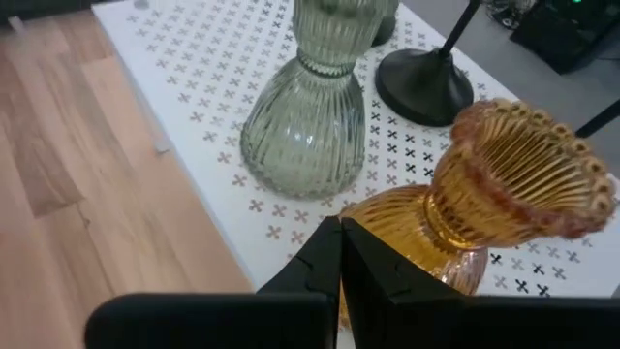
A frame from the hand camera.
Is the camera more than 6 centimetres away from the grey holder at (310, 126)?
Yes.
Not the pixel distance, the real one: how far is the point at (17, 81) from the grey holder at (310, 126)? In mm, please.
~393 millimetres.
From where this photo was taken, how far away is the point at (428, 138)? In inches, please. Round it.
~8 inches.
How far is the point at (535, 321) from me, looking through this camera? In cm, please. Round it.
~4 centimetres.
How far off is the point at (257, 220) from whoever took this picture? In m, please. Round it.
~0.15 metres.
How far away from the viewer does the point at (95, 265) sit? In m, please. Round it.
~0.26 metres.
